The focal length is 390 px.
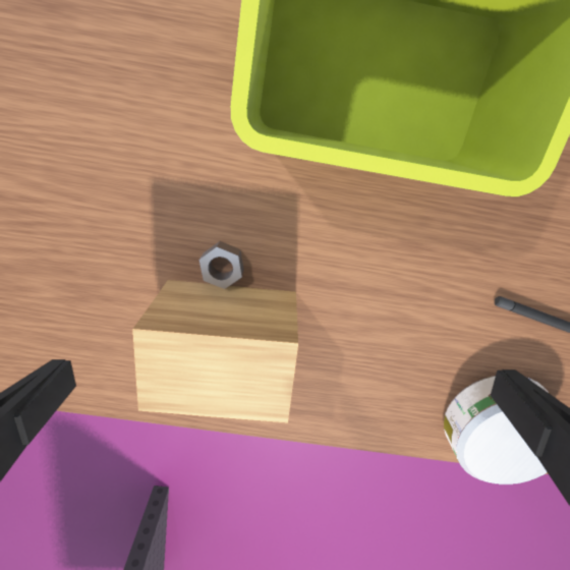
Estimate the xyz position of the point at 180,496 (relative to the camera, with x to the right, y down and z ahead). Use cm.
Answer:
(-41.0, 83.0, 151.8)

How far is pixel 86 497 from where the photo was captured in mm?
1525

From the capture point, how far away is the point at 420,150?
0.761 ft

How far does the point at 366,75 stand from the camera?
216mm

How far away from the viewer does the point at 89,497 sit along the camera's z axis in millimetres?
1525

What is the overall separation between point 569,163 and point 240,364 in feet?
0.766

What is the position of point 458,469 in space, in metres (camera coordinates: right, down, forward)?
(0.651, 0.693, 1.449)

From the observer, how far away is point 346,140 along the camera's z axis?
9.06 inches

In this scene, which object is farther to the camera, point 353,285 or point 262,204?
point 353,285

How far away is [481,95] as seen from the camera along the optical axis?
0.217 metres

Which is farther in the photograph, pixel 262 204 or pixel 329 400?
pixel 329 400

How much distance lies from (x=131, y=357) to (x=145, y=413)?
55mm

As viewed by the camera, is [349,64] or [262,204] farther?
[262,204]

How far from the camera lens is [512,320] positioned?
28.2 cm

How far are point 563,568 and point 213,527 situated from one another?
5.024 ft

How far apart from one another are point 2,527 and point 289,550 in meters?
1.199

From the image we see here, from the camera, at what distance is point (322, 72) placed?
216 millimetres

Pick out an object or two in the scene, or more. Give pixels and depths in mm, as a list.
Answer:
- nut [218,275]: 262 mm
- can [488,438]: 282 mm
- bin [408,87]: 218 mm
- block [217,351]: 215 mm
- pen [532,314]: 271 mm
